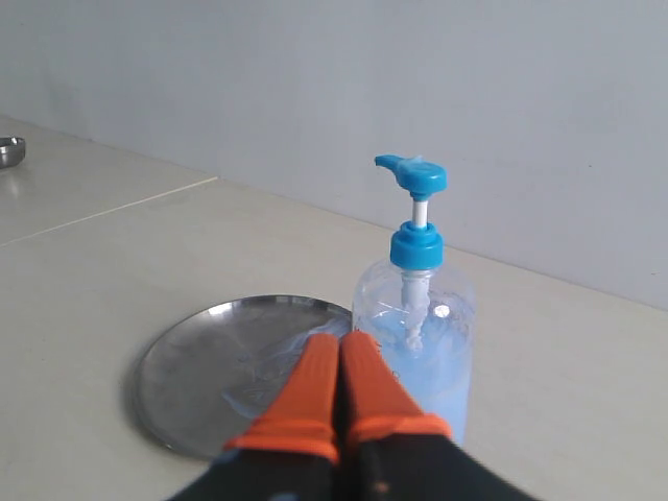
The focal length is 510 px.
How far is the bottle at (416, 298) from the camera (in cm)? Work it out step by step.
Physical size ≈ 8.5 cm
Endpoints: (354, 296), (473, 301)
Size in pixels = √((473 − 354)² + (301 − 296)²) = 119 px
Depth = focal length × physical size / size in pixels = 510 × 8.5 / 119 = 36.4 cm
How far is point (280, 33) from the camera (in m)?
0.857
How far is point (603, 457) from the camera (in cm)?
44.3
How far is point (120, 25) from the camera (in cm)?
109.7
